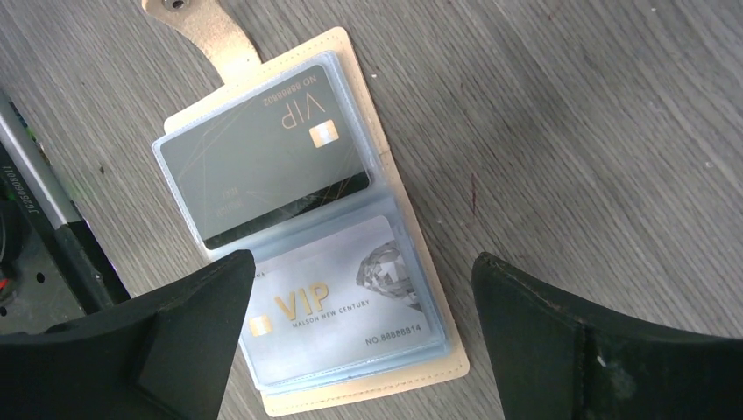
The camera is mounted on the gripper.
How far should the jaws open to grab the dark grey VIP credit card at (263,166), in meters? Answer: roughly 0.053 m
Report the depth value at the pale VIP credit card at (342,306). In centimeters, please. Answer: roughly 16.3 cm
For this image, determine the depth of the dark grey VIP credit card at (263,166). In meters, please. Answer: roughly 0.165 m
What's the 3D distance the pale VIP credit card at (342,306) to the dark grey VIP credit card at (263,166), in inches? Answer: roughly 2.7 in
